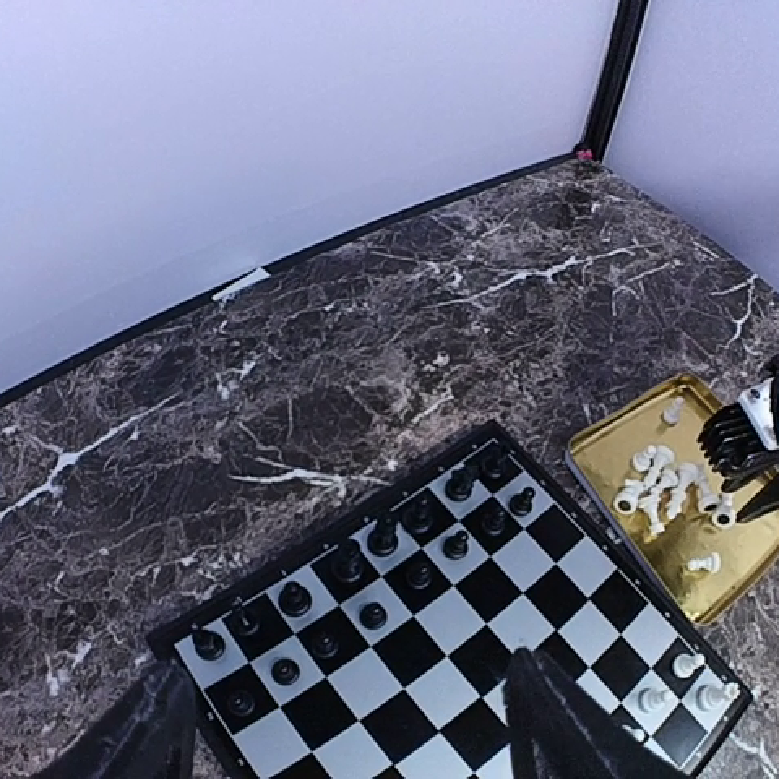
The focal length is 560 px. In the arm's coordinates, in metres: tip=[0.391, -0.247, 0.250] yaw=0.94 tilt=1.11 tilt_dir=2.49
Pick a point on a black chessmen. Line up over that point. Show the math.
Black chessmen: at (296, 599)
Going straight down, the gripper lands at: (333, 746)
Offset right in the picture: about -0.022 m
Offset up in the picture: about 0.082 m
Picture right, in the arm's axes = (cos(yaw), sin(yaw)) = (cos(0.94), sin(0.94)) = (0.590, 0.808)
Picture up, in the arm's axes = (-sin(yaw), cos(yaw)) = (-0.808, 0.590)
Move = offset right * picture right + offset up * picture up = -0.022 * (0.590, 0.808) + 0.082 * (-0.808, 0.590) = (-0.079, 0.031) m
Target = tip + move = (0.391, -0.247) + (-0.079, 0.031) = (0.312, -0.216) m
Distance to move = sqrt((-0.079)^2 + 0.031^2) = 0.085 m
Lined up before the move (within 0.02 m)? 0.085 >= 0.02, so no
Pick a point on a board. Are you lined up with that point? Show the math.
Board: at (396, 698)
Going straight down, the gripper lands at: (333, 746)
Offset right in the picture: about 0.036 m
Offset up in the picture: about 0.027 m
Picture right, in the arm's axes = (cos(yaw), sin(yaw)) = (cos(0.94), sin(0.94)) = (0.590, 0.808)
Picture up, in the arm's axes = (-sin(yaw), cos(yaw)) = (-0.808, 0.590)
Move = offset right * picture right + offset up * picture up = 0.036 * (0.590, 0.808) + 0.027 * (-0.808, 0.590) = (-0.001, 0.045) m
Target = tip + move = (0.391, -0.247) + (-0.001, 0.045) = (0.390, -0.202) m
Distance to move = sqrt((-0.001)^2 + 0.045^2) = 0.045 m
Lined up (within 0.02 m)? 0.045 >= 0.02, so no
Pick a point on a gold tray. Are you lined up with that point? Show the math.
Gold tray: at (602, 450)
Going straight down, the gripper lands at: (333, 746)
Offset right in the picture: about 0.207 m
Offset up in the picture: about 0.200 m
Picture right, in the arm's axes = (cos(yaw), sin(yaw)) = (cos(0.94), sin(0.94)) = (0.590, 0.808)
Picture up, in the arm's axes = (-sin(yaw), cos(yaw)) = (-0.808, 0.590)
Move = offset right * picture right + offset up * picture up = 0.207 * (0.590, 0.808) + 0.200 * (-0.808, 0.590) = (-0.039, 0.285) m
Target = tip + move = (0.391, -0.247) + (-0.039, 0.285) = (0.352, 0.038) m
Distance to move = sqrt((-0.039)^2 + 0.285^2) = 0.288 m
Lined up (within 0.02 m)? 0.288 >= 0.02, so no
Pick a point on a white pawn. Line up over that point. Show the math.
White pawn: at (685, 664)
Going straight down, the gripper lands at: (333, 746)
Offset right in the picture: about 0.221 m
Offset up in the picture: about 0.024 m
Picture right, in the arm's axes = (cos(yaw), sin(yaw)) = (cos(0.94), sin(0.94)) = (0.590, 0.808)
Picture up, in the arm's axes = (-sin(yaw), cos(yaw)) = (-0.808, 0.590)
Move = offset right * picture right + offset up * picture up = 0.221 * (0.590, 0.808) + 0.024 * (-0.808, 0.590) = (0.111, 0.193) m
Target = tip + move = (0.391, -0.247) + (0.111, 0.193) = (0.502, -0.054) m
Distance to move = sqrt(0.111^2 + 0.193^2) = 0.223 m
Lined up before the move (within 0.02 m)? 0.223 >= 0.02, so no
